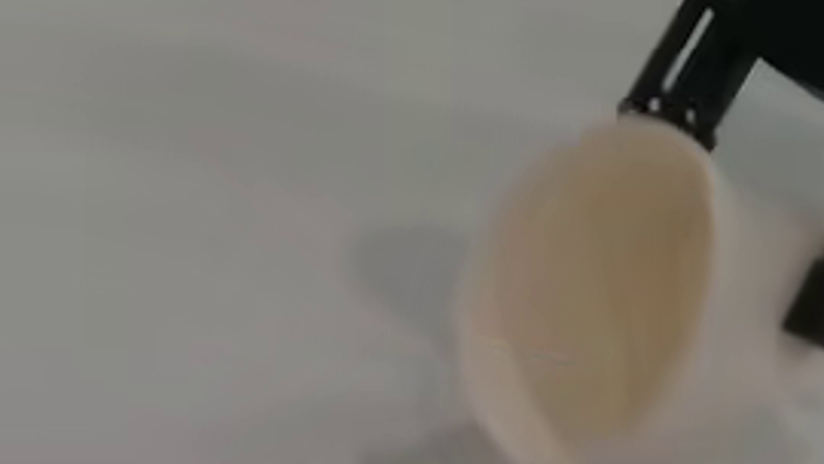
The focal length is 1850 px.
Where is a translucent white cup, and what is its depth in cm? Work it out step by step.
Pixel: (633, 282)
Edges: (457, 344), (815, 229)
Apparent size = √((815 − 457)² + (344 − 229)²) = 376 px
Actual size ≈ 8.4 cm
Distance from the camera = focal length × actual size ÷ apparent size = 1850 × 8.4 ÷ 376 = 41.3 cm
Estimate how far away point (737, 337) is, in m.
0.405
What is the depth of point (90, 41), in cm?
67.1
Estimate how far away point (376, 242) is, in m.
0.557
